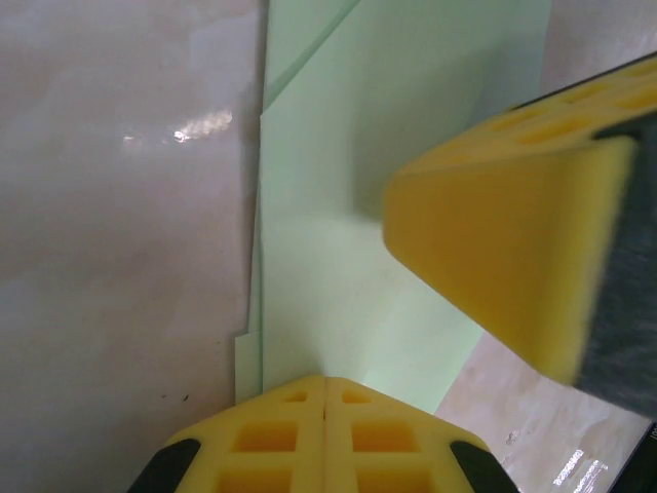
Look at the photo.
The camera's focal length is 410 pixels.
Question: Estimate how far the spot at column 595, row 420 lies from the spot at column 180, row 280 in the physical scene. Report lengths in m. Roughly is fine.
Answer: About 0.25 m

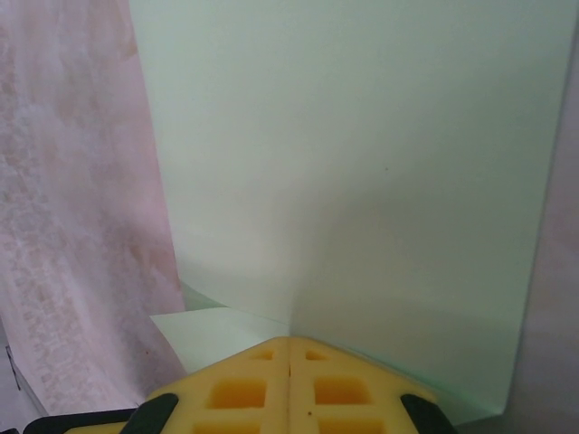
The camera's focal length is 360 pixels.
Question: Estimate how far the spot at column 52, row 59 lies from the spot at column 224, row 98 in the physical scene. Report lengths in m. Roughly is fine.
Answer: About 0.12 m

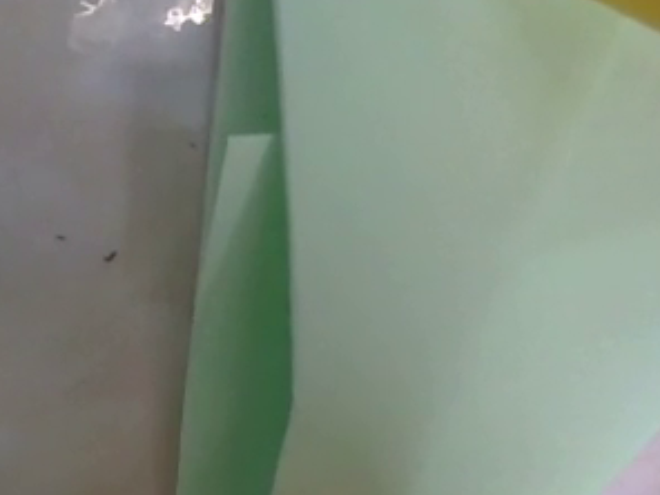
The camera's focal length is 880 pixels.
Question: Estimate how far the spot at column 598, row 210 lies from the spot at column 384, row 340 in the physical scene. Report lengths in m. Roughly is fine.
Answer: About 0.03 m

